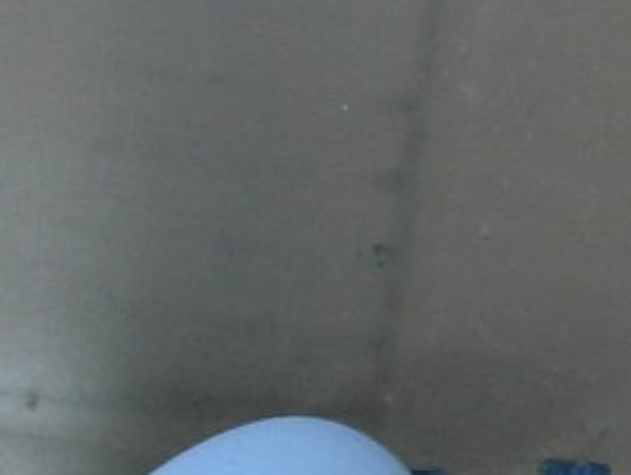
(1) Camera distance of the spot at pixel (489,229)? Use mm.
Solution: 258
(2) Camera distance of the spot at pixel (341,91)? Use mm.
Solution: 261
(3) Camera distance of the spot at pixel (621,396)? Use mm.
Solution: 255
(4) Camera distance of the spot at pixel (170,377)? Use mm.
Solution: 261
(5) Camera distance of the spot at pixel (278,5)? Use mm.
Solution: 263
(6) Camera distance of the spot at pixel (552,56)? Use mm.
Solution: 259
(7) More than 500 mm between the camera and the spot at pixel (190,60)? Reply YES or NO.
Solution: NO
